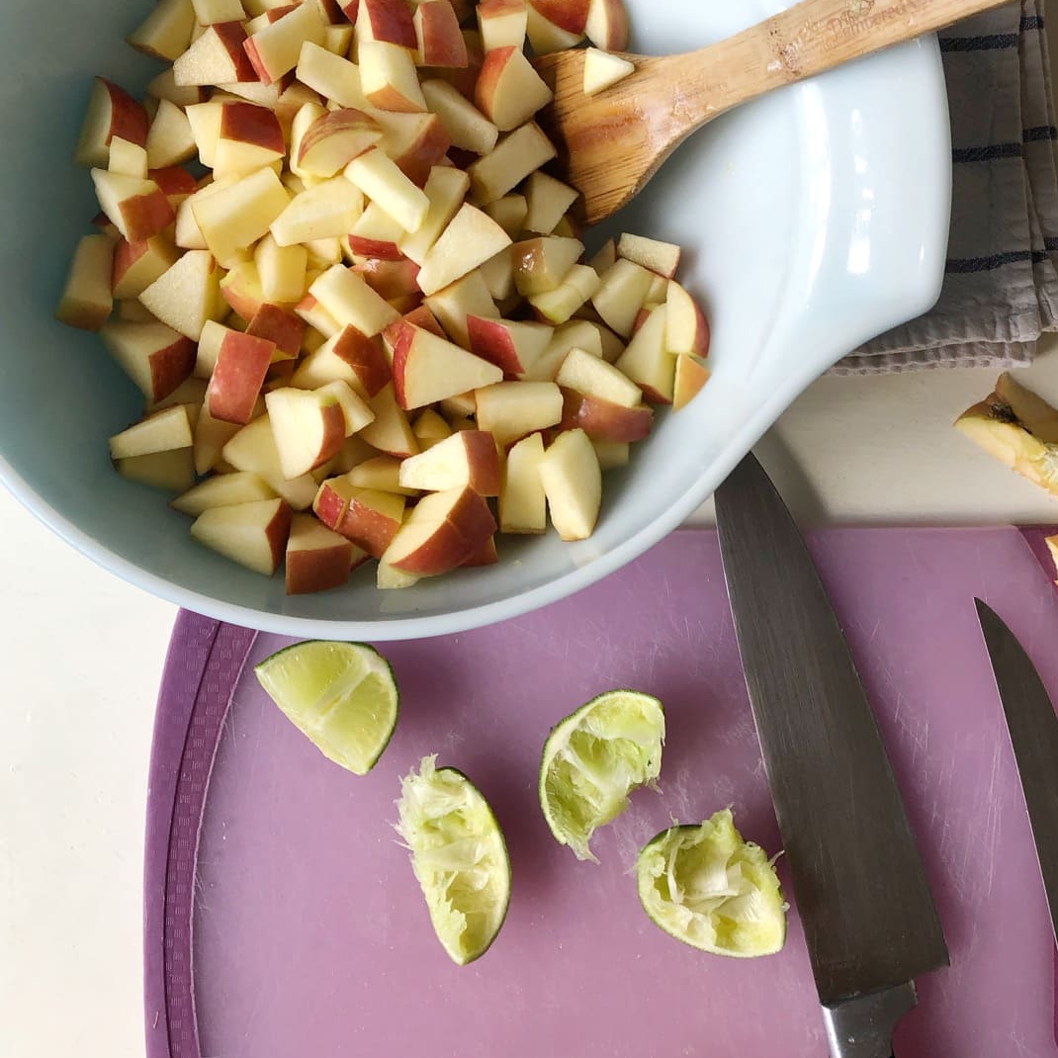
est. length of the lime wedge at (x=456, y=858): 6.3 centimetres.
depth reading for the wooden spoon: 46.4 centimetres.
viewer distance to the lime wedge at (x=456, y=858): 55.5 centimetres.
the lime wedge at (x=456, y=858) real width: 3.0 centimetres.
